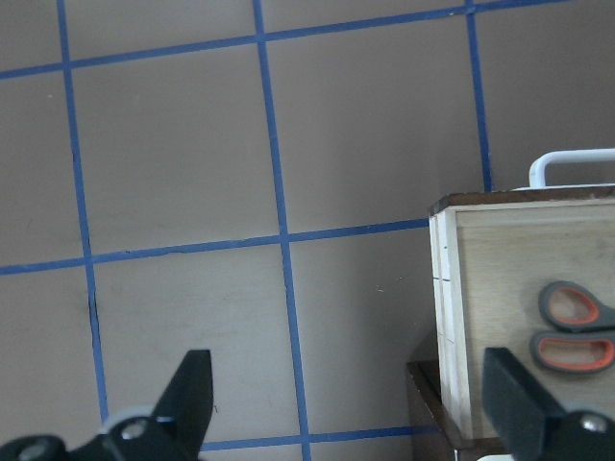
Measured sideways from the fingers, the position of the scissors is 21.8 cm to the right.
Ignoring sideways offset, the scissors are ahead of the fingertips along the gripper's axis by 21.0 cm.
